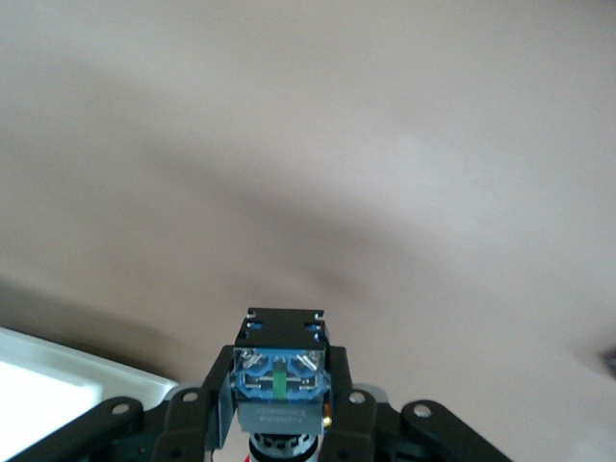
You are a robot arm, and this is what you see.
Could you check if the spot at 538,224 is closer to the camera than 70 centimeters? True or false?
true
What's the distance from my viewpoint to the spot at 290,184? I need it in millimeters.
367 millimeters
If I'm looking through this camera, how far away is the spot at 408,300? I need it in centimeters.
36.2 centimeters
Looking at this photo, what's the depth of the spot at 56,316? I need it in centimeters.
42.6 centimeters
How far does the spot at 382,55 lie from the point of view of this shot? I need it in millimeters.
340 millimeters
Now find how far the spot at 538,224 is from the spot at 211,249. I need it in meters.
0.315 meters
